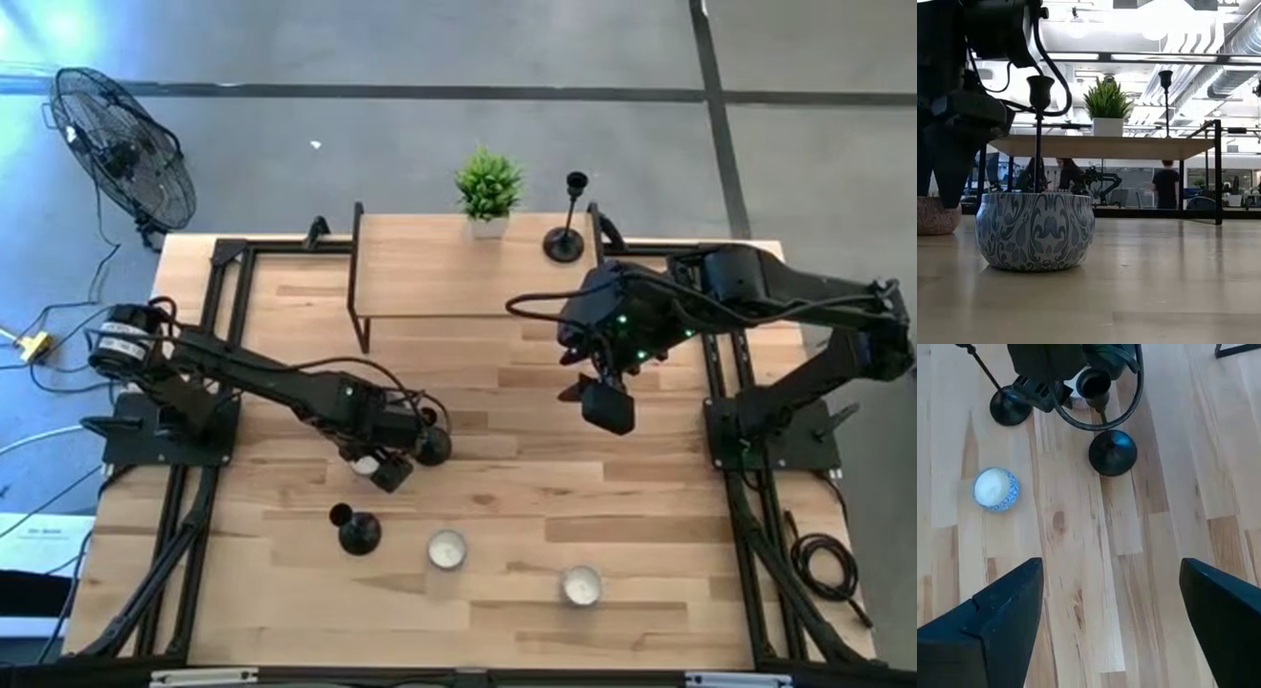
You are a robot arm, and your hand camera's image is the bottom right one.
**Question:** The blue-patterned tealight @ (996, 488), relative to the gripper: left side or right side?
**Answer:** Left

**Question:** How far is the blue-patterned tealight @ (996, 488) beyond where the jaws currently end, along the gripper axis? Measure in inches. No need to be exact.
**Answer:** Approx. 13 inches

